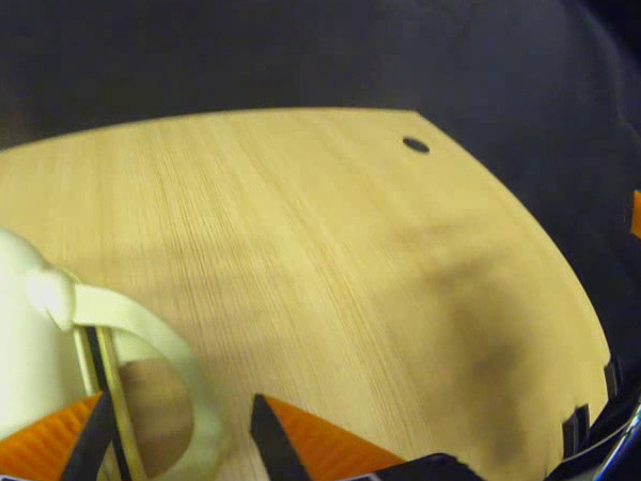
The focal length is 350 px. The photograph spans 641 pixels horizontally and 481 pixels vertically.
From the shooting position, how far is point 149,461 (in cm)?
17.0

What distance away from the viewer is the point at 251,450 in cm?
19.6

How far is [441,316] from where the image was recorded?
31.4 cm

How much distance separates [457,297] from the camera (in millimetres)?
339

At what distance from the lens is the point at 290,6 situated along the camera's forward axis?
1.169 ft

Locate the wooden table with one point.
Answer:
(352, 273)

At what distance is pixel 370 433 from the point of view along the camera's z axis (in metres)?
0.222

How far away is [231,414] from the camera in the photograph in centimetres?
21.0
